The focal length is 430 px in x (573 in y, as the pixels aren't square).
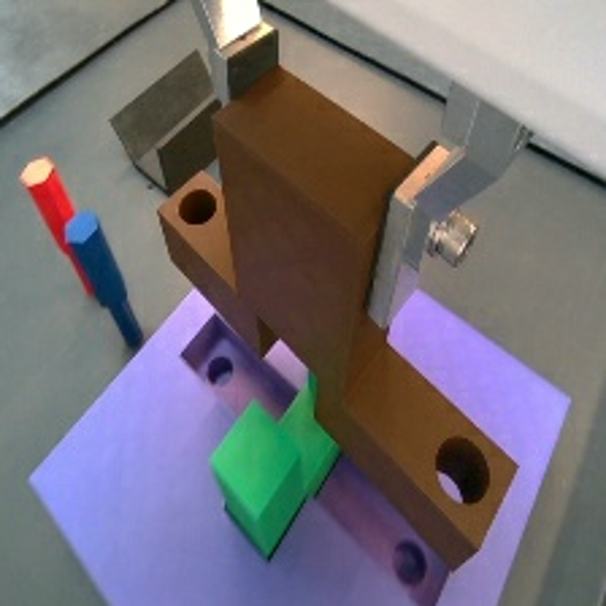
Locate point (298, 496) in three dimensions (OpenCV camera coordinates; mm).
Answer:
(-2, 75, 219)

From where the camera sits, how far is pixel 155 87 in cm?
44.4

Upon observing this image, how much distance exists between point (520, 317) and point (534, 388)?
0.323 ft

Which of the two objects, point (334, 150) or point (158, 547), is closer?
point (334, 150)

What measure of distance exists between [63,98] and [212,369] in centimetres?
37.2

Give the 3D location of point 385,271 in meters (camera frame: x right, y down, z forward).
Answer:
(0.025, -0.007, 0.128)

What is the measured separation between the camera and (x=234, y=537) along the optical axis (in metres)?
0.23

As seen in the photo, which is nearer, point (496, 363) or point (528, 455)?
point (528, 455)

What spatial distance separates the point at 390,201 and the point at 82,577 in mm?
272

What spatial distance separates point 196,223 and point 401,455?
0.15 m

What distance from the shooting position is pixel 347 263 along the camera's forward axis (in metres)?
0.12

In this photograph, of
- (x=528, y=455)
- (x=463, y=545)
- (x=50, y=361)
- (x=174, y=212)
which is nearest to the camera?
(x=463, y=545)

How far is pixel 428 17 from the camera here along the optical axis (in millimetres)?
69

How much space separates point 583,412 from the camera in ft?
1.03

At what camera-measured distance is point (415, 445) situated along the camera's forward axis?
6.63 inches

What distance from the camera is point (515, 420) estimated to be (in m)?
0.25

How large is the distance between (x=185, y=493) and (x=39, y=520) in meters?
0.13

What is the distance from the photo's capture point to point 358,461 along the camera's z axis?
191 mm

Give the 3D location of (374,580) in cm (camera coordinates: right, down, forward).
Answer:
(3.7, 10.6, 21.6)

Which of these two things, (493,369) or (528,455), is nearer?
(528,455)

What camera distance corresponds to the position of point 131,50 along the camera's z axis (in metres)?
0.54

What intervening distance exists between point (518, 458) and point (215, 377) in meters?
0.20

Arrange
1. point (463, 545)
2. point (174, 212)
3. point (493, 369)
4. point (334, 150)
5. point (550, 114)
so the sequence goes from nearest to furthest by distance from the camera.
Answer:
point (550, 114), point (334, 150), point (463, 545), point (174, 212), point (493, 369)
